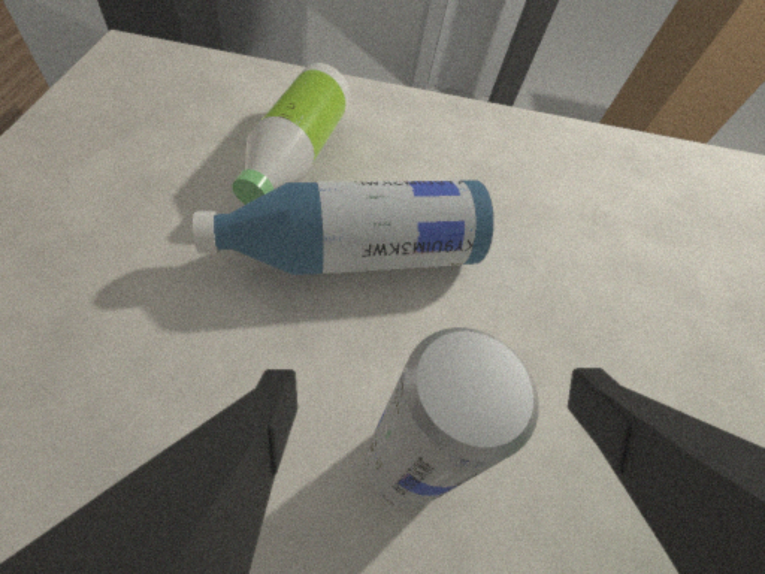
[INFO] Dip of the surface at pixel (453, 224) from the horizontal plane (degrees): 44°
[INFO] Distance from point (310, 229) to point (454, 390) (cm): 17.0 cm
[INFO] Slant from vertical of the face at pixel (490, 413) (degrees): 90°
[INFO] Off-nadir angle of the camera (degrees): 36°
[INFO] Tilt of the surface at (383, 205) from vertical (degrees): 73°
